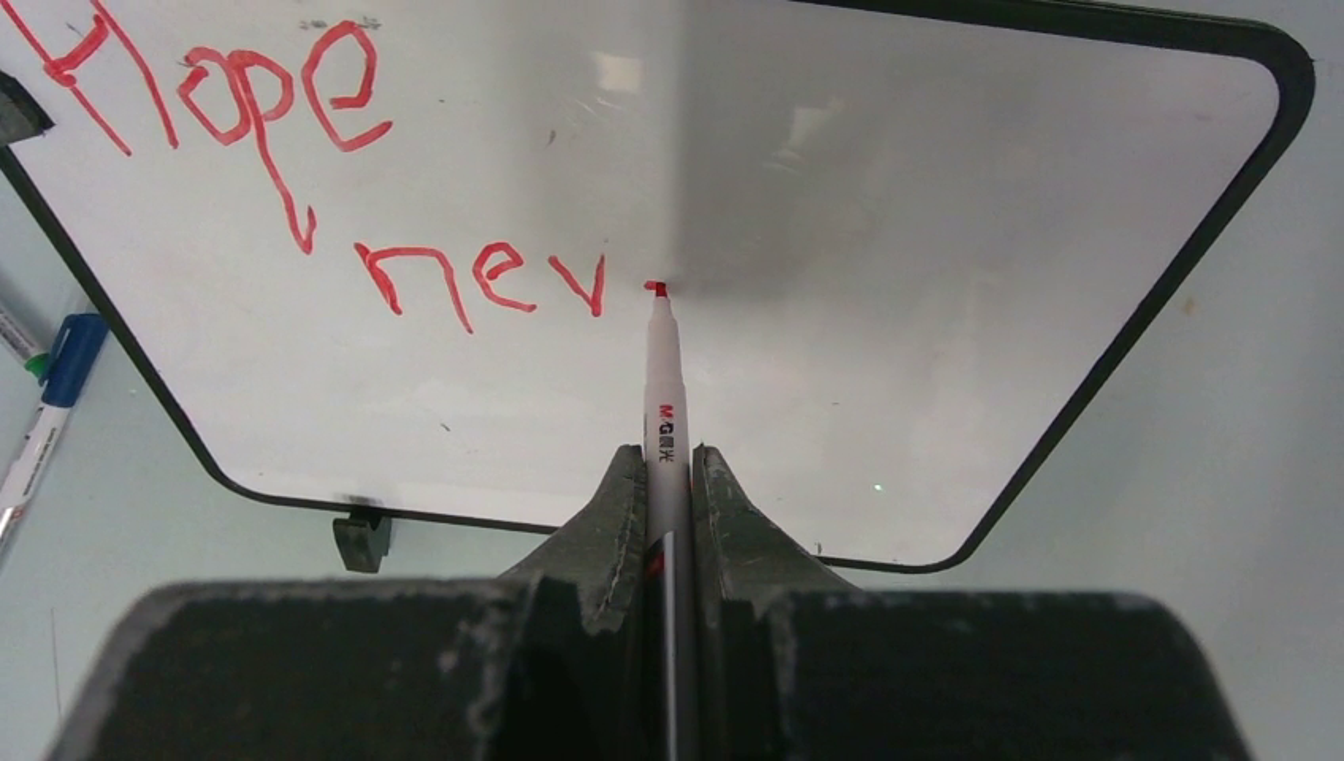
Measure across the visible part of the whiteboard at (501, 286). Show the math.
Actual span ≈ 30.6 cm
Edge pixels: (84, 286), (1178, 286)
Span in pixels = 1178 - 84 = 1094 px
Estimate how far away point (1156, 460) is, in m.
0.311
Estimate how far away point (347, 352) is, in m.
0.215
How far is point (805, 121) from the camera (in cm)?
15.1
